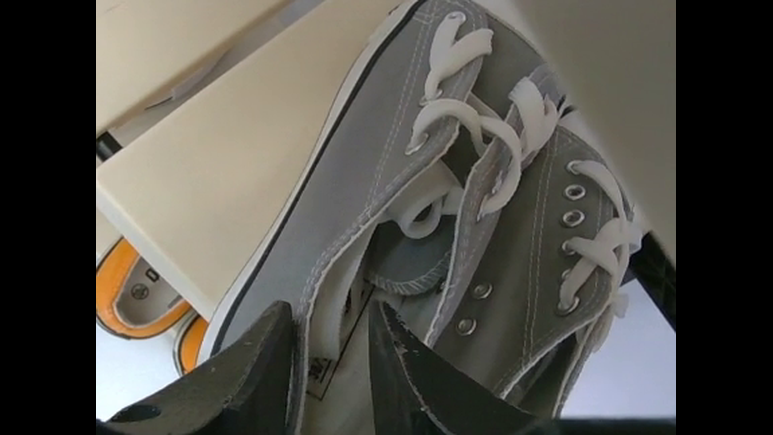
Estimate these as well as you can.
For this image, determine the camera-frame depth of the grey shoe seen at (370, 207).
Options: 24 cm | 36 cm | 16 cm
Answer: 16 cm
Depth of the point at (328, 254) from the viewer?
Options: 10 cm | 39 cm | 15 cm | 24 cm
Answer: 15 cm
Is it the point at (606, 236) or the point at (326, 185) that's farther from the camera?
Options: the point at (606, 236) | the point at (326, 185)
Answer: the point at (606, 236)
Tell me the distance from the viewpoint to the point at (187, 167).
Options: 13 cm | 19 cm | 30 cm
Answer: 19 cm
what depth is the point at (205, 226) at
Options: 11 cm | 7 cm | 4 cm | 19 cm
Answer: 19 cm
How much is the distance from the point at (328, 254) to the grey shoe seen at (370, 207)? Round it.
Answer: 2 cm.
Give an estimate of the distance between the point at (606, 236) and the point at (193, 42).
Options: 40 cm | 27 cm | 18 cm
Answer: 18 cm
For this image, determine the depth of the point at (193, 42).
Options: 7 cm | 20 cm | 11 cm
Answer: 20 cm
